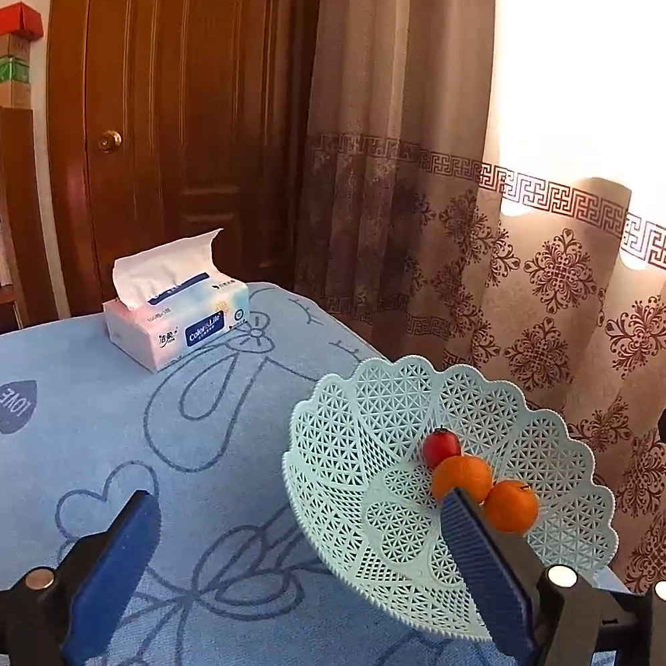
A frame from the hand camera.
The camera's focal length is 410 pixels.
- Is the tissue box at pixel column 202, row 308 nearer to the camera than the orange at pixel column 509, row 509, or the other way round? Return JSON.
- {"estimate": "orange"}
- Okay, and how long is the tissue box at pixel column 202, row 308? In metres, please. Return JSON.
- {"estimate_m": 0.147}
- To pick up the tissue box at pixel column 202, row 308, how wide is it across? In metres, please. Return JSON.
- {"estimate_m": 0.064}
- Calculate the distance from the tissue box at pixel column 202, row 308 to the red tomato at pixel column 439, row 446. In metres, please. Return JSON.
- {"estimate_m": 0.246}
- Determine the distance from the basket at pixel column 354, row 470 to the orange at pixel column 509, row 509. In metres, please. Return JSON.
- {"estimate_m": 0.107}
